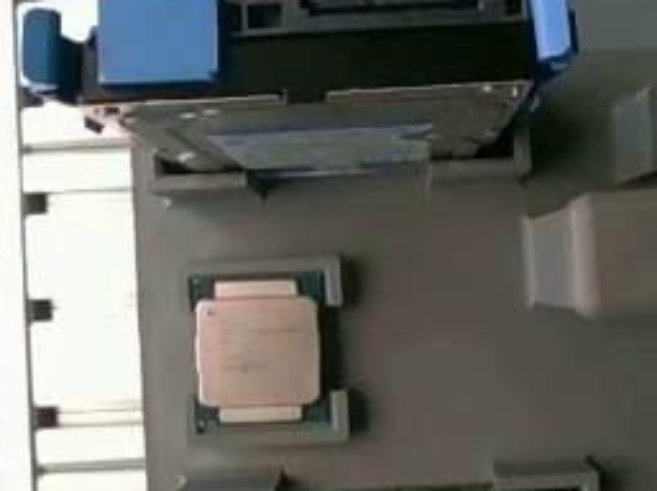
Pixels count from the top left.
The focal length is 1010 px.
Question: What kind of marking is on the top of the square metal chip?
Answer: It has faint lines of printed or engraved text.

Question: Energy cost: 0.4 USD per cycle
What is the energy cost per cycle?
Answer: The energy cost is 0.4 USD per cycle.

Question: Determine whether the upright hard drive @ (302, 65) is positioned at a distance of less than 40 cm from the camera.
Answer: yes

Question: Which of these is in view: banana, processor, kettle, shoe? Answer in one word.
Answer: Processor

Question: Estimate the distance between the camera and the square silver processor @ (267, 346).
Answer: 35.1 cm

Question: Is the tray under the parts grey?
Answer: Yes, the tray is grey.

